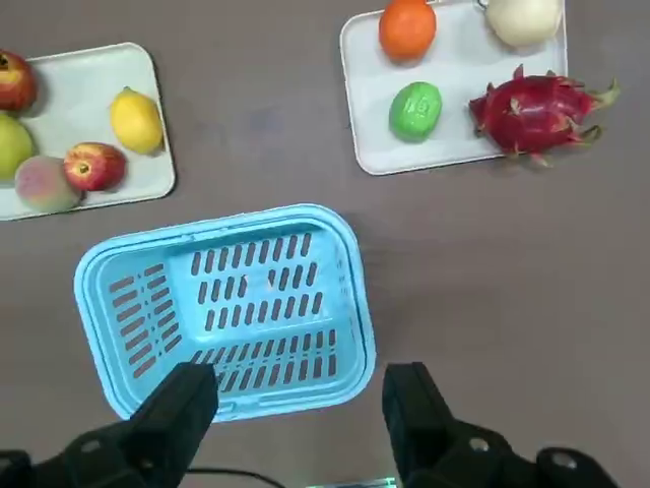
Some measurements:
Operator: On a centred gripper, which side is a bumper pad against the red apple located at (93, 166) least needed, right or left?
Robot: right
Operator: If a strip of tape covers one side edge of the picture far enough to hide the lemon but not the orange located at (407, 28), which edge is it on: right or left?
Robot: left
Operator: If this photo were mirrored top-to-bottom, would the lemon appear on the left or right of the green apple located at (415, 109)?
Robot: left
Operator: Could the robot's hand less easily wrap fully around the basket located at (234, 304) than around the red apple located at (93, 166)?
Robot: yes
